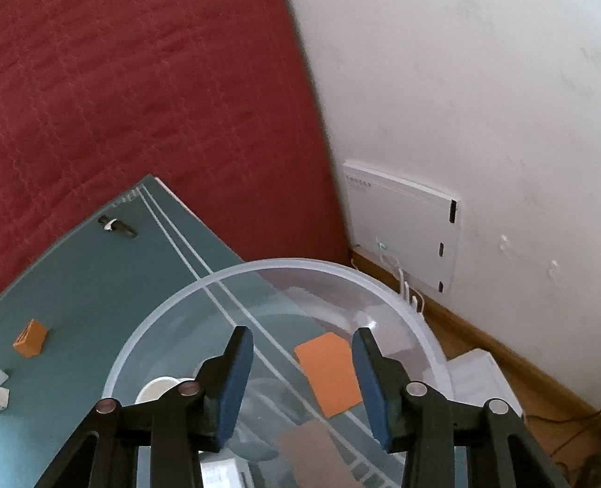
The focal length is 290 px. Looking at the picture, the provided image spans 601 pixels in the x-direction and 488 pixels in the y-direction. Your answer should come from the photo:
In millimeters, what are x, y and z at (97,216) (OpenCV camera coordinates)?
(-443, -67, 514)

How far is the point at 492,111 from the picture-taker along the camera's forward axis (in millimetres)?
419

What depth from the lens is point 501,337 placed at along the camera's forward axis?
67.0cm

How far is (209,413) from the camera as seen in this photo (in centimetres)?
6.6

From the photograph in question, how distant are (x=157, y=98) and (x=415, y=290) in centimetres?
95.5

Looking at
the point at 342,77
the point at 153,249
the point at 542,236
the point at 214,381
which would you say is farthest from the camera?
the point at 342,77

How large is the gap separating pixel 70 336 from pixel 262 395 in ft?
0.866

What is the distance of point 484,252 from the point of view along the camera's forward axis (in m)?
0.611

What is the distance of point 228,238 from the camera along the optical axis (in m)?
0.800

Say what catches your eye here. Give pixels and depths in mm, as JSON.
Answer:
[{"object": "orange block", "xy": [330, 375], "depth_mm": 169}, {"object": "bowl", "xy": [216, 278], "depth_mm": 222}]

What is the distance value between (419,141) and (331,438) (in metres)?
0.656

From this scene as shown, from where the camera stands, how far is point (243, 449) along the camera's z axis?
144 mm

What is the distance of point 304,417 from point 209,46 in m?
0.748

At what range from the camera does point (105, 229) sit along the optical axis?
43.5cm

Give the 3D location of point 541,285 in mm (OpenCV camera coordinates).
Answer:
(561, 86, 491)

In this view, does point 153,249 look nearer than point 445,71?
Yes

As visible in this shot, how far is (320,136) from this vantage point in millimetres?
867

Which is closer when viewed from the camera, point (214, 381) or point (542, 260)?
point (214, 381)
